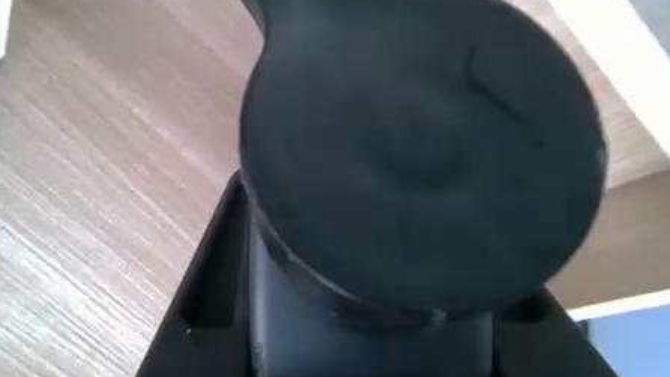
camera to the spot at pixel (646, 42) distance pls
=> 196 mm
How far does the spot at pixel (397, 353) lie from the point of view of this shot?
=> 68 mm
Measure the straight-line distance from the spot at pixel (394, 373) to the spot at pixel (18, 63).
=> 373 mm
